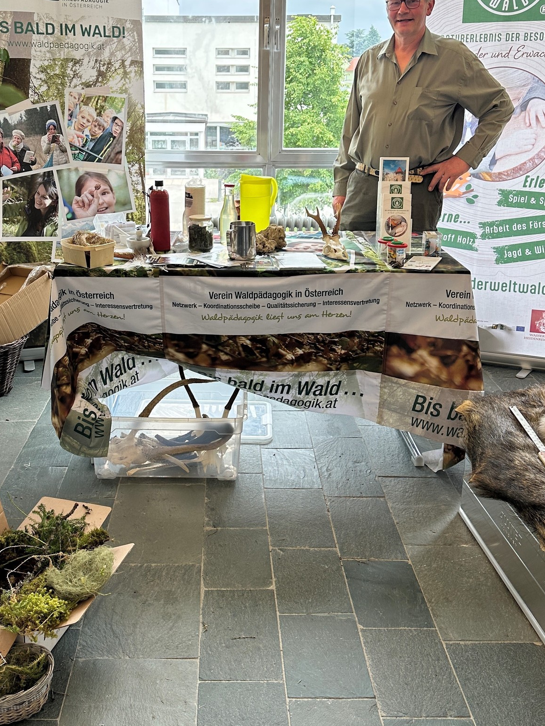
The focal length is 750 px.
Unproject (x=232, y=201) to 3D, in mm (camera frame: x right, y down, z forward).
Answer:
(-144, -584, 2688)

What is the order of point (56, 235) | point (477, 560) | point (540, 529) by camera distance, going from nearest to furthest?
point (540, 529) < point (477, 560) < point (56, 235)

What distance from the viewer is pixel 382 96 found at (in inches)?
127

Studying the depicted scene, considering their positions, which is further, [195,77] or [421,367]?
[195,77]

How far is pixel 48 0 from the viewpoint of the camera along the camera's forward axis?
3436 mm

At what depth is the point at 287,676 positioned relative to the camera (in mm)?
1865

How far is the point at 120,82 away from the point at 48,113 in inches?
15.3

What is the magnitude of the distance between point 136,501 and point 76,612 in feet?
2.50

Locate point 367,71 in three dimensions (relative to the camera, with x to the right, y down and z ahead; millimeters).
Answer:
(423, -1300, 3323)

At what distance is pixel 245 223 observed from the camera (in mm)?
2451

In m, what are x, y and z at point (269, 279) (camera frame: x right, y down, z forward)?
(-0.01, -0.27, 2.38)

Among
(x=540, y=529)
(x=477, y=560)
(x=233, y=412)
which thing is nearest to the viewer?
(x=540, y=529)

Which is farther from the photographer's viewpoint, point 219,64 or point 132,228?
point 219,64

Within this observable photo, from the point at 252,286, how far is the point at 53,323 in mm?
654

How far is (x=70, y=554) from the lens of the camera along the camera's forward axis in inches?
77.5

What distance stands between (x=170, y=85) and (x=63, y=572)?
10.5 ft

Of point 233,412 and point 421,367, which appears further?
point 233,412

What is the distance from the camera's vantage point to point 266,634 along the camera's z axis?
6.57 ft

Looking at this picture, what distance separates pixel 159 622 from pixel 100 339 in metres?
0.94

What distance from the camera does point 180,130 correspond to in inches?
171

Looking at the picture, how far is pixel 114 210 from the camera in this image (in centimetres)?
380

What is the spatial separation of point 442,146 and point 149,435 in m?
1.76

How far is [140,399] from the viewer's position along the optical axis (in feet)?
10.5
